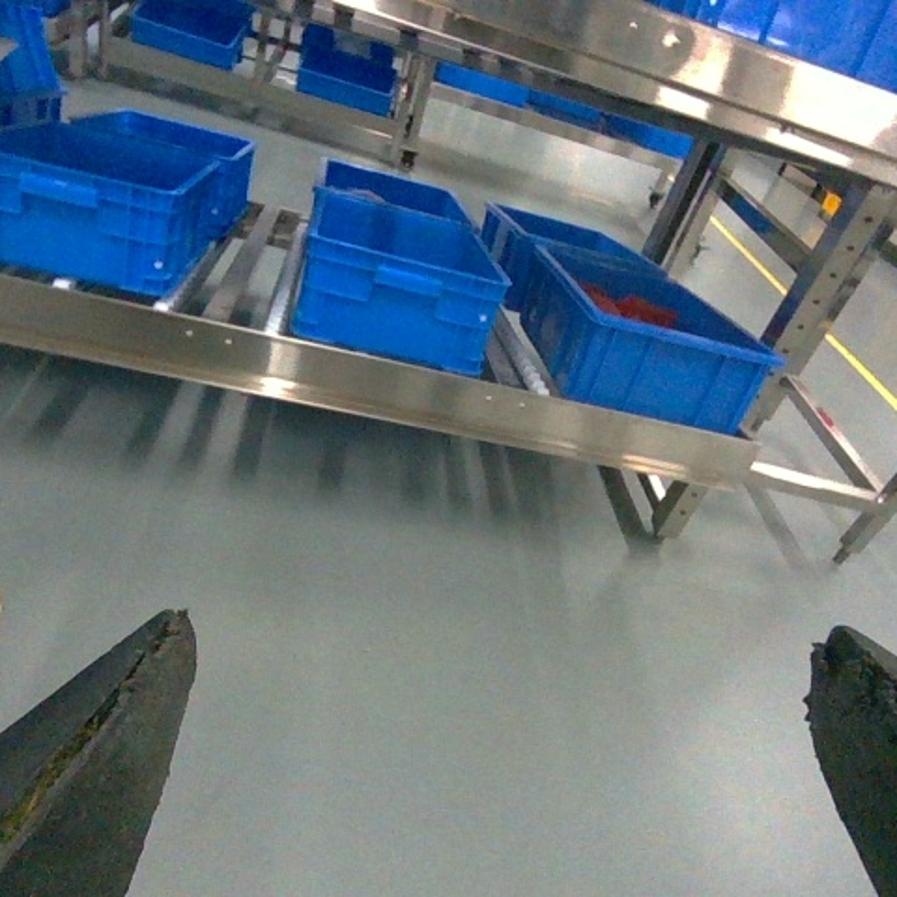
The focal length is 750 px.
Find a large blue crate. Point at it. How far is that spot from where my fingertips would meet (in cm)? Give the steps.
Where the fingertips would meet: at (500, 631), depth ≈ 10.1 cm
Large blue crate: at (402, 284), depth ≈ 113.4 cm
Forward = object depth - fingertip depth = 113.4 - 10.1 = 103.3 cm
Right of the fingertips ≈ -5.7 cm
Down from the fingertips ≈ -29.3 cm
Total distance = √(forward² + right² + down²) = √(103.3² + (-5.7)² + (-29.3)²) = 107.5 cm
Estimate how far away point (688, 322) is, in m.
1.52
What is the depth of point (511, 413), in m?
1.24
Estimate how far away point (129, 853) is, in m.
0.09
